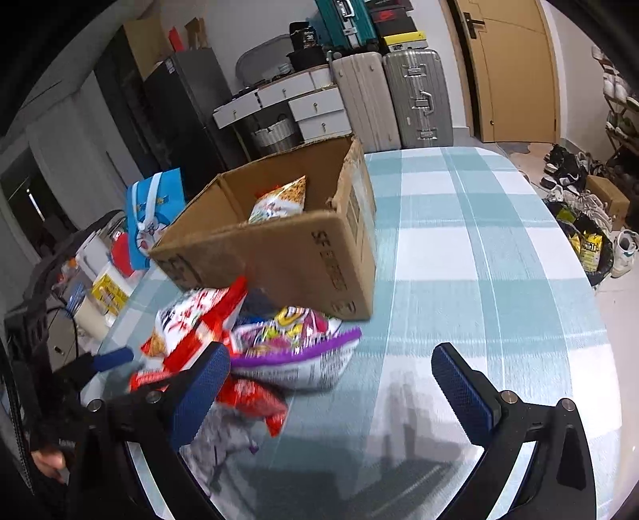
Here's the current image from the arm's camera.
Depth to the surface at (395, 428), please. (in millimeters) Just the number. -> 150
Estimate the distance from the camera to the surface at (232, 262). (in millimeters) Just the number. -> 192
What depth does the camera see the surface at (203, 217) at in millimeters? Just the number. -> 295
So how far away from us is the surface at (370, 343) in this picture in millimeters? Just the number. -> 206
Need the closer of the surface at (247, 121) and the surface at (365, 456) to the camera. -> surface at (365, 456)
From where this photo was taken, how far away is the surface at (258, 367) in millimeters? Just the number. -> 141
